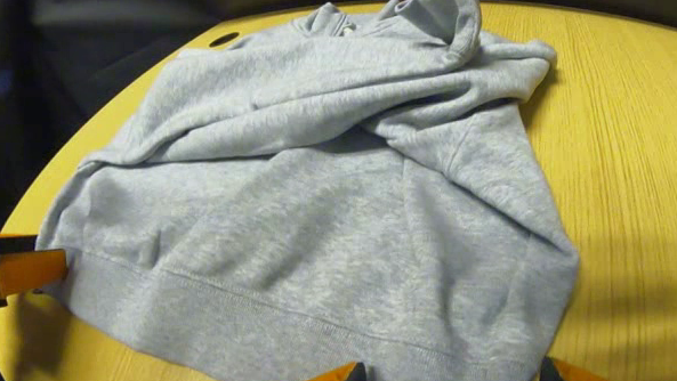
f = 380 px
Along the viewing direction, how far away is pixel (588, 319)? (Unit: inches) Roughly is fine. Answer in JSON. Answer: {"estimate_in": 5}
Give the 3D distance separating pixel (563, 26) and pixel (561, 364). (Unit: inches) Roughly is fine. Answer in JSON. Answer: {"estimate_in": 18}
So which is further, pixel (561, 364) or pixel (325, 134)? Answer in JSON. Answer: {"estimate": "pixel (325, 134)"}
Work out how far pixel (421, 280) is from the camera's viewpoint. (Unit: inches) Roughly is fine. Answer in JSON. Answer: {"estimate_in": 6}
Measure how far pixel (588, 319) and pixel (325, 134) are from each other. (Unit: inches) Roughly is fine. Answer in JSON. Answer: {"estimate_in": 8}
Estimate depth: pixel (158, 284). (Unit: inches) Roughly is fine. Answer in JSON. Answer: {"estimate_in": 8}
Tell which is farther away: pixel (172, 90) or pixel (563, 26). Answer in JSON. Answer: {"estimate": "pixel (563, 26)"}
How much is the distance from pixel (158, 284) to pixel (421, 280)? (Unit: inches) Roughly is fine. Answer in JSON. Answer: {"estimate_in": 6}
